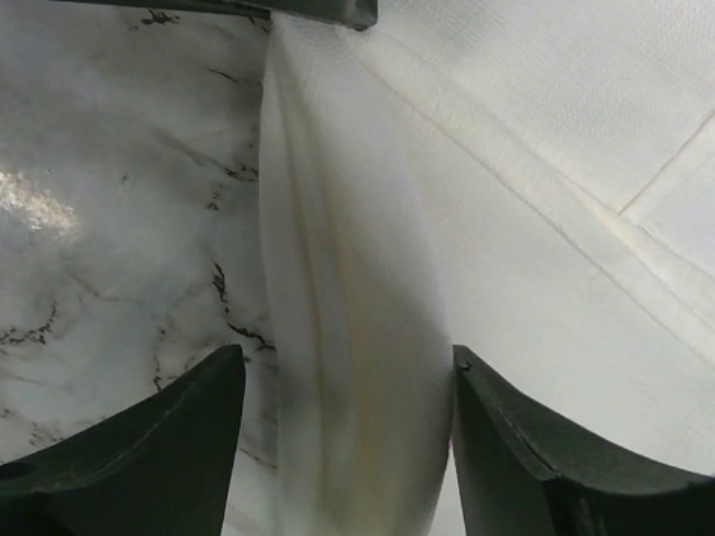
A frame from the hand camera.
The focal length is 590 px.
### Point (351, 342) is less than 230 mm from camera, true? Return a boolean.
True

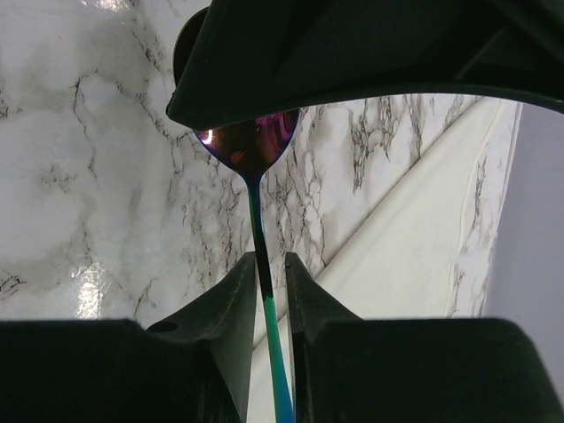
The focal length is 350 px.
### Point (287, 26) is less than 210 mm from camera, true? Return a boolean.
True

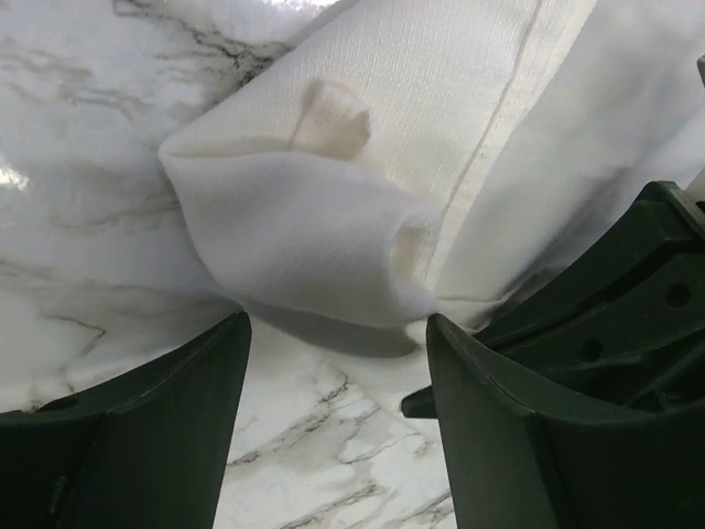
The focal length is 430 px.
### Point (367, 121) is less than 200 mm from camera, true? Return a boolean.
True

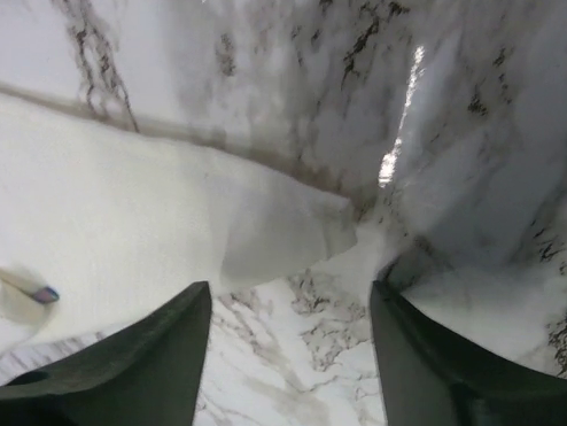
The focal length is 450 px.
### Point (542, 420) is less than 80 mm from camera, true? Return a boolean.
True

